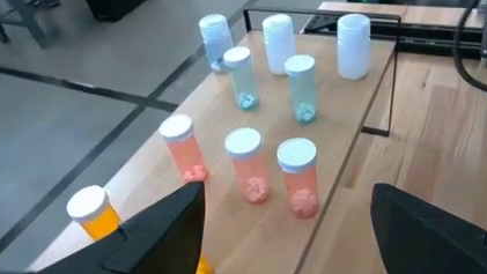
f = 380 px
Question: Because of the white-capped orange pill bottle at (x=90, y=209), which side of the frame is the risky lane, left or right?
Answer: Left.

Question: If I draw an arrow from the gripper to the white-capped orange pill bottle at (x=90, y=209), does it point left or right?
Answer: Left.

